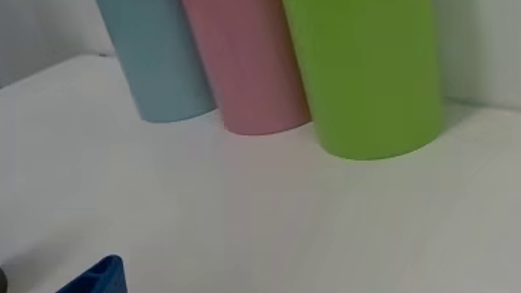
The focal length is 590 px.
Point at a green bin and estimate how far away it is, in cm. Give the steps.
Location: (361, 23)
Edges: (298, 55), (434, 24)
Span in pixels = √((434 − 298)² + (55 − 24)²) = 139 px
Actual span ≈ 13.5 cm
Depth = focal length × actual span ÷ span in pixels = 590 × 13.5 ÷ 139 = 57.3 cm
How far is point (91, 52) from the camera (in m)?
1.123
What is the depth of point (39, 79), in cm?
104.6
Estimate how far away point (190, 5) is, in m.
0.635
